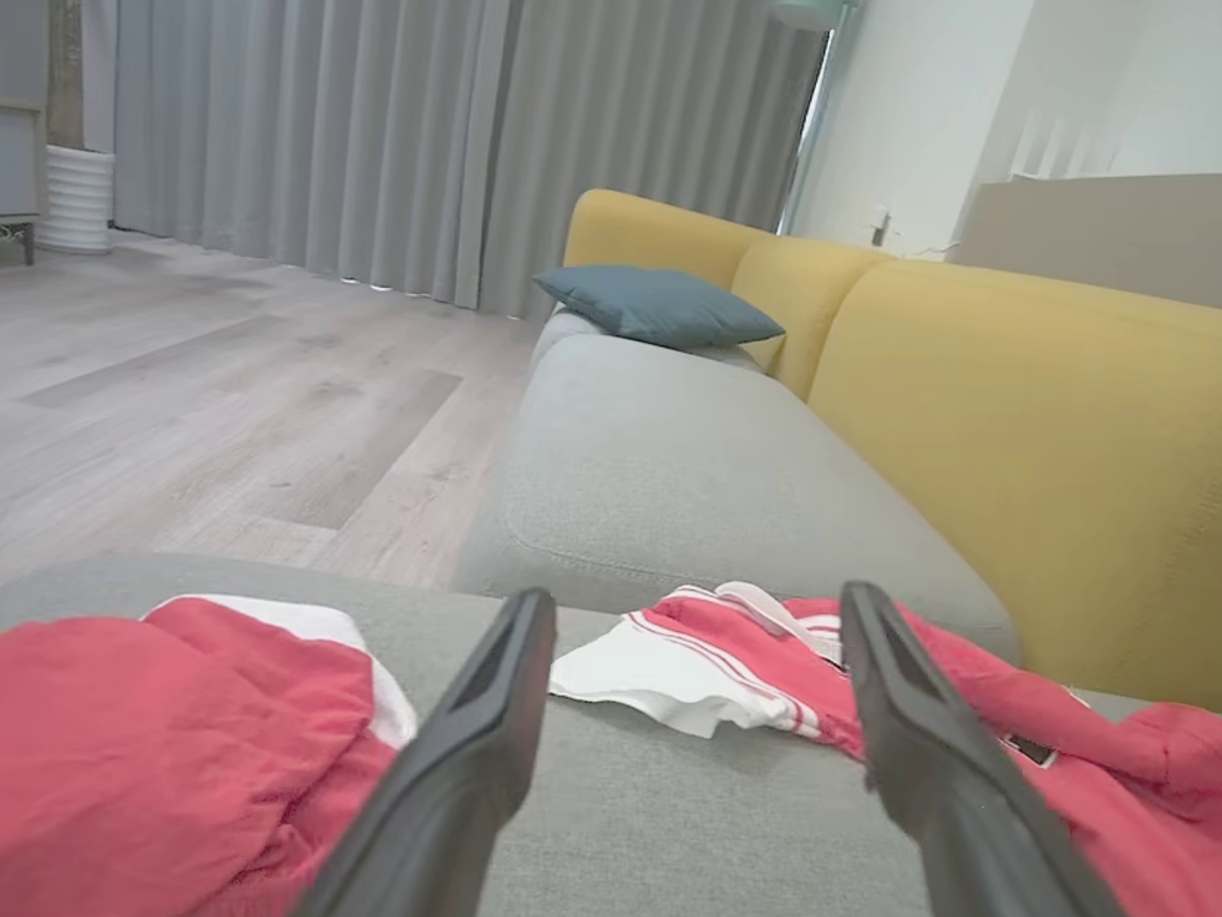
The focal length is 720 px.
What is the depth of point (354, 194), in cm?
325.1
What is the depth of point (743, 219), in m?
3.494
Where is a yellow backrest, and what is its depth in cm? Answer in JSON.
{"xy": [1150, 454], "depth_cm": 67.3}
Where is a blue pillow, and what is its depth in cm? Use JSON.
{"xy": [656, 306], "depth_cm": 165.6}
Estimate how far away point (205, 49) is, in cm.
296.7
